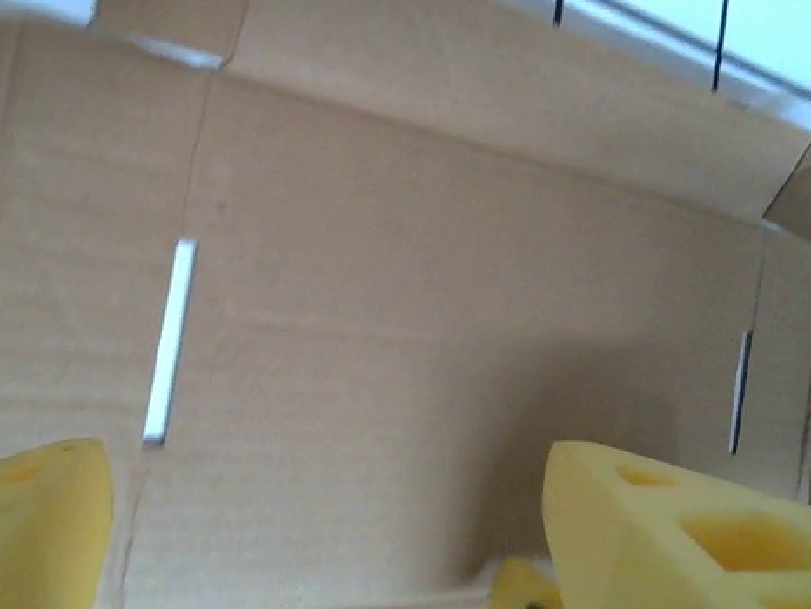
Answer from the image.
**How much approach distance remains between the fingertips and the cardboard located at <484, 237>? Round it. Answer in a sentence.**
Counting only the direction the gripper points, the cardboard located at <484, 237> is ahead of the jaw tips by 6 in.

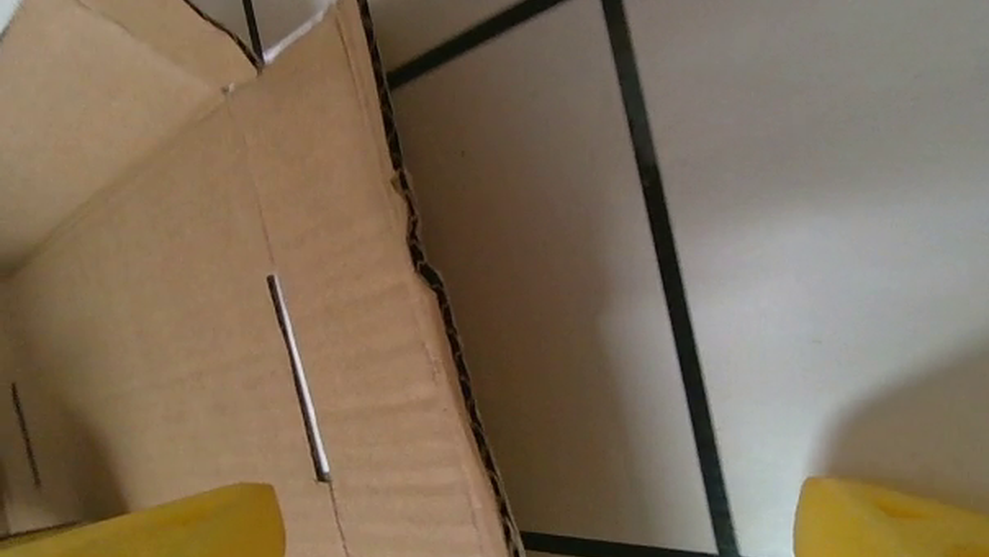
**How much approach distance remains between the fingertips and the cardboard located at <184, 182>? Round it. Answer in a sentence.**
Counting only the direction the gripper points, the cardboard located at <184, 182> is ahead of the jaw tips by 5 in.

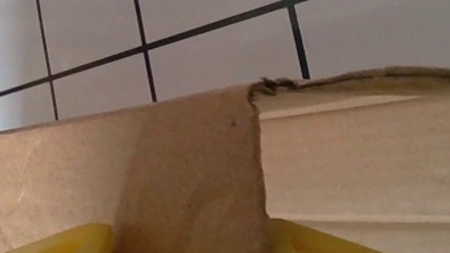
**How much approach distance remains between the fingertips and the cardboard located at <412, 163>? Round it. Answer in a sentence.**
Counting only the direction the gripper points, the cardboard located at <412, 163> is ahead of the jaw tips by 4 in.

